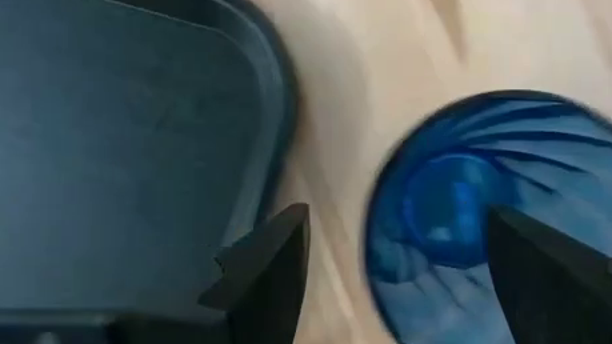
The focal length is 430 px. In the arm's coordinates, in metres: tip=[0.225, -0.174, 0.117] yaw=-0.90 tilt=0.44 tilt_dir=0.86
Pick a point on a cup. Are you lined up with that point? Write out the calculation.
Cup: pixel (447, 210)
Going straight down, the gripper lands at: (402, 202)
Gap right in the picture ≈ 0.024 m
Gap up in the picture ≈ -0.004 m
Picture right, in the arm's axes = (cos(yaw), sin(yaw)) = (cos(-0.90), sin(-0.90)) = (0.622, -0.783)
Picture up, in the arm's axes = (-sin(yaw), cos(yaw)) = (0.783, 0.622)
Move = gap right × picture right + gap up × picture up = 0.024 × (0.622, -0.783) + (-0.004) × (0.783, 0.622) = (0.012, -0.021) m
New position = tip + move = (0.225, -0.174) + (0.012, -0.021) = (0.237, -0.195) m
Length of the move = √(0.012² + (-0.021)²) = 0.024 m
Lined up (within 0.02 m)? 0.024 ≥ 0.02, so no
